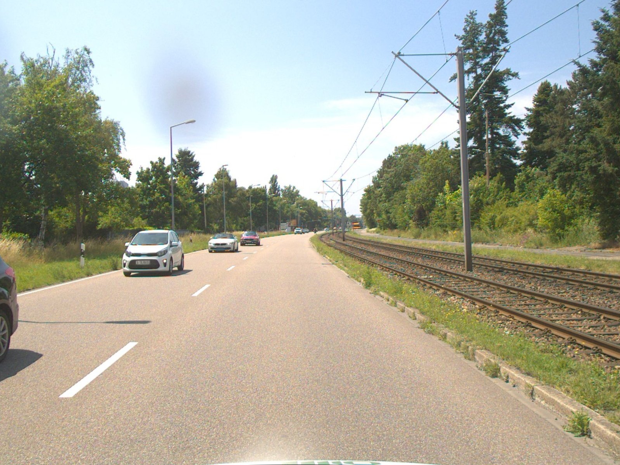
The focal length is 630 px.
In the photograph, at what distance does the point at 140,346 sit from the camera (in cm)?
801

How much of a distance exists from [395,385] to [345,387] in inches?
19.5

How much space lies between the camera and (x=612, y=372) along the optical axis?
6.12 meters

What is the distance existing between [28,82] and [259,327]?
2818 centimetres

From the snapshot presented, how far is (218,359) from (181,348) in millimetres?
827

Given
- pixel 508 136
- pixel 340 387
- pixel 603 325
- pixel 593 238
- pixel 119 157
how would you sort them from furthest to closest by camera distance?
pixel 508 136
pixel 119 157
pixel 593 238
pixel 603 325
pixel 340 387

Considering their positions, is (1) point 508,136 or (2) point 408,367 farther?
(1) point 508,136

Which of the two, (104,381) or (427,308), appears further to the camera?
(427,308)

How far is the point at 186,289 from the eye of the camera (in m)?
15.5

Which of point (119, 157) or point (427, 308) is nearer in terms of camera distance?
point (427, 308)

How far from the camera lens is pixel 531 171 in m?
70.0

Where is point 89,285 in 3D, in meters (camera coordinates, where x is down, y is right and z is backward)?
(1.38, -6.09, -17.17)

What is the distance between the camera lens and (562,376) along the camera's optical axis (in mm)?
5988

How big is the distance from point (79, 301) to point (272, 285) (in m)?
5.13

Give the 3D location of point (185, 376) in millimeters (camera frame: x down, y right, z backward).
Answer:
(1414, -1290, -6455)

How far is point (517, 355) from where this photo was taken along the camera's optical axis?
6819 millimetres

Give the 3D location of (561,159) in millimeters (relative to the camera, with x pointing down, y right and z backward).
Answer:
(-3888, 13936, -34975)

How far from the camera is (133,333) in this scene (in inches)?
348

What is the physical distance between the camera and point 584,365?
6.49 meters

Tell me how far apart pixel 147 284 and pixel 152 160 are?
61398mm

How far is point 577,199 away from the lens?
3852 centimetres

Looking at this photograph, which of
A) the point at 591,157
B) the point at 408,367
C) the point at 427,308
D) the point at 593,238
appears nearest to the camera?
the point at 408,367

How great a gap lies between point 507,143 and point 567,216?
123 ft
